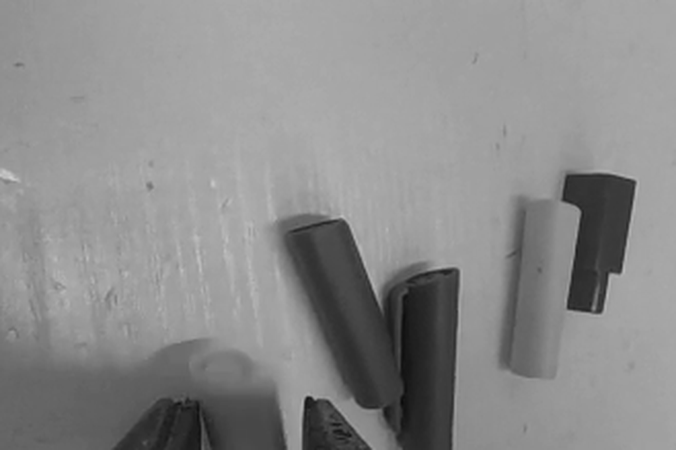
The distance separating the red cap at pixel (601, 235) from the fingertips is 0.10 m.
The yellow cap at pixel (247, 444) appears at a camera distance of 0.15 m.
